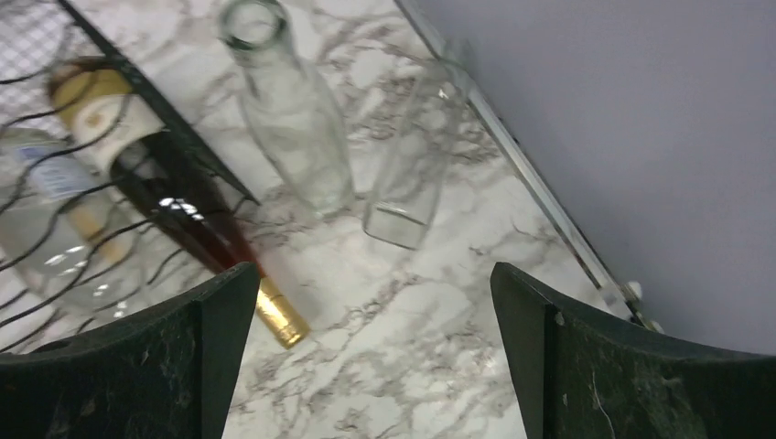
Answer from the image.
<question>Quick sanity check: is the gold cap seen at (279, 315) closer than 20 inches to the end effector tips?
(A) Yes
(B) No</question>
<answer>(A) Yes</answer>
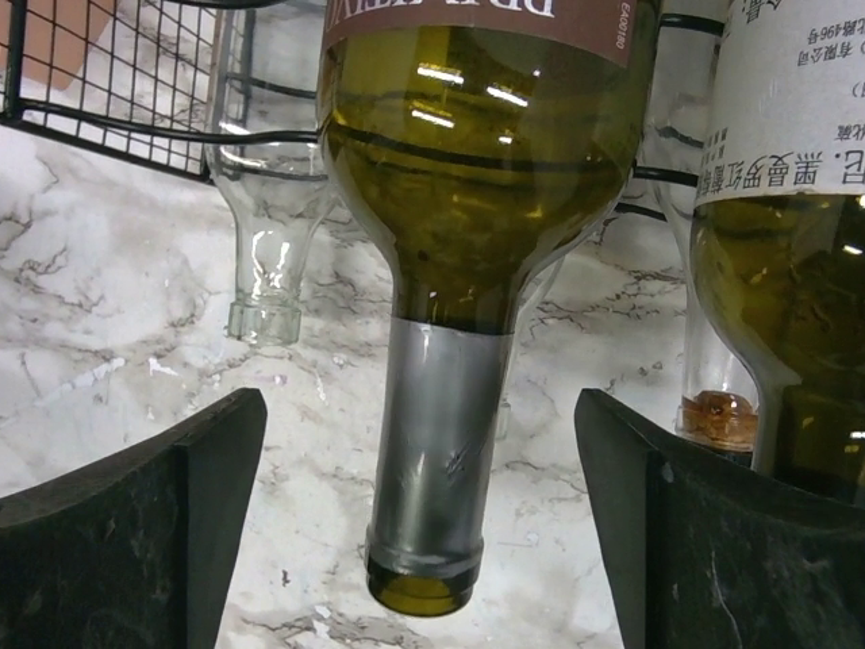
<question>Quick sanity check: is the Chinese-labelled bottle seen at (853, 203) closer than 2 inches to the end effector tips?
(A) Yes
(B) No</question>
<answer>(B) No</answer>
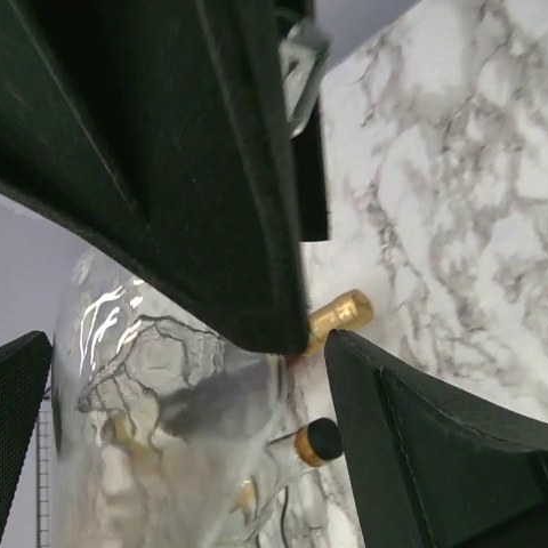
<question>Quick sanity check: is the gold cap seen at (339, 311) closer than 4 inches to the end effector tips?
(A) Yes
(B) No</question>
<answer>(B) No</answer>
